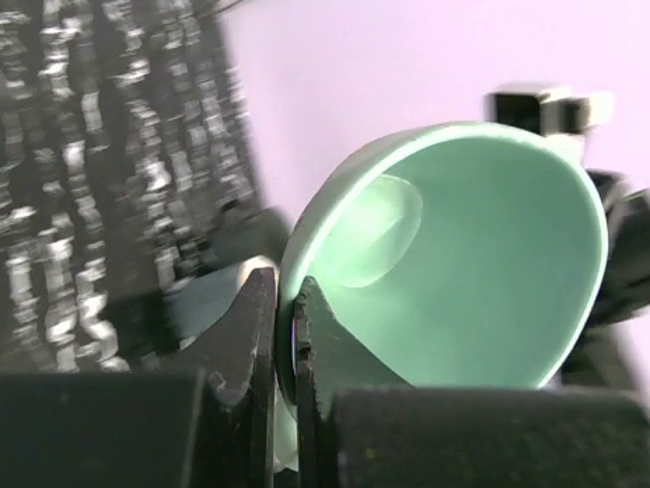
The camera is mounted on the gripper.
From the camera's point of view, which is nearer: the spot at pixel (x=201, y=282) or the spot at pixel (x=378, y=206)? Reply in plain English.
The spot at pixel (x=201, y=282) and the spot at pixel (x=378, y=206) differ in depth, and the closer of them is the spot at pixel (x=378, y=206).
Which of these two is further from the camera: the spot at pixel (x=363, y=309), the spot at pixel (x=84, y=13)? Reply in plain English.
Between the spot at pixel (x=84, y=13) and the spot at pixel (x=363, y=309), the one that lies farther from the camera is the spot at pixel (x=84, y=13).
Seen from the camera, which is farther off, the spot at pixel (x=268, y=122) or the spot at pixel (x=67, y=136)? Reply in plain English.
Between the spot at pixel (x=268, y=122) and the spot at pixel (x=67, y=136), the greater distance from the camera belongs to the spot at pixel (x=268, y=122).
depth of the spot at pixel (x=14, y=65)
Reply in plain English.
The z-distance from the camera to the spot at pixel (x=14, y=65) is 506 mm.
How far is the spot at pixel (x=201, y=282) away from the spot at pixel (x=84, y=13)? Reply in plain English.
The spot at pixel (x=201, y=282) and the spot at pixel (x=84, y=13) sit about 346 mm from each other.
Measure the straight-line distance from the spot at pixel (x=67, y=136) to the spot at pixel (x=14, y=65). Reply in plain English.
Going straight from the spot at pixel (x=67, y=136) to the spot at pixel (x=14, y=65) covers 83 mm.
